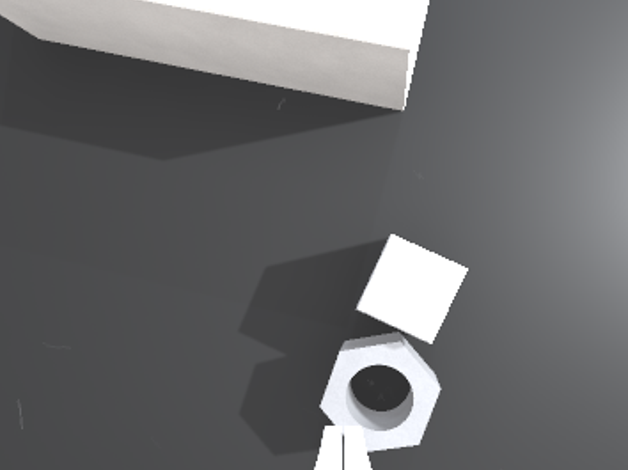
[request] Along the approach vector, what's the offset from the TCP to the cube at column 412, row 288?
Options: 3.1 cm | 10.3 cm | 5.6 cm
[reply] 5.6 cm
[request] Determine whether the nut at column 391, row 421 is within 10 cm of the end-effector fingertips.
Options: Yes | No
[reply] Yes
[request] aim check on the cube at column 412, row 288, tolerance 4 cm
Options: No | Yes
[reply] Yes
[request] I need to center on pixel column 6, row 355. Shift left or right?
Options: right | left
[reply] left
